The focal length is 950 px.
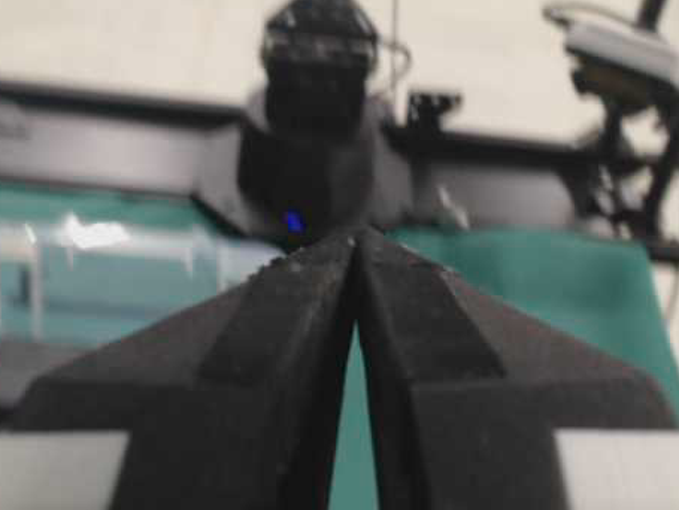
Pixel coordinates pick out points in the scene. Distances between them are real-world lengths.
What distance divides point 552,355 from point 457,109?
87.5 centimetres

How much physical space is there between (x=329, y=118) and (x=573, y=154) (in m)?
0.30

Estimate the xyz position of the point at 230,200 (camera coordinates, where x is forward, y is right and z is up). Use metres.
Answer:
(0.813, -0.093, 0.047)

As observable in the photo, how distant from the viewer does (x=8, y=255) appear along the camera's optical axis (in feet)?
1.82

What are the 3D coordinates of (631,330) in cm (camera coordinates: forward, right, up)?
(79.9, 24.6, -6.3)

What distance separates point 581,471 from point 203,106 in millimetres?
881

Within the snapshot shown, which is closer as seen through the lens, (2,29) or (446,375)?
(446,375)

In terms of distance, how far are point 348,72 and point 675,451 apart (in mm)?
711

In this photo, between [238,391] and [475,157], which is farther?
[475,157]

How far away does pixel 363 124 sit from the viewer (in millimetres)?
812

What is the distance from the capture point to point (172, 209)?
2.689 feet

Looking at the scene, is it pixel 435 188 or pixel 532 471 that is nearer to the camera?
pixel 532 471

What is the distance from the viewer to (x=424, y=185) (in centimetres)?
91.1

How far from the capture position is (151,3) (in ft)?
8.31

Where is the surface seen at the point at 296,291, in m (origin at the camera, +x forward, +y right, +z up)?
(0.125, -0.006, -0.005)

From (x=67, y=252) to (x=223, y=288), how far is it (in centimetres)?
9.5

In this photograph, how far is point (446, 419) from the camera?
0.271 ft

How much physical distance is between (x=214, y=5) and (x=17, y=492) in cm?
261.9

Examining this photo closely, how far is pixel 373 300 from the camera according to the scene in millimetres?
125

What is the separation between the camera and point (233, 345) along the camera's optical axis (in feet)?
0.34

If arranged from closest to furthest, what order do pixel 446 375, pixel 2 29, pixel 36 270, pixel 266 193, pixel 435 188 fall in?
pixel 446 375, pixel 36 270, pixel 266 193, pixel 435 188, pixel 2 29

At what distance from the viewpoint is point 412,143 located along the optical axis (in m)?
0.95

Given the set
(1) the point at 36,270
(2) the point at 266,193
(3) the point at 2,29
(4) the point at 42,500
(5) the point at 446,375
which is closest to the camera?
(4) the point at 42,500
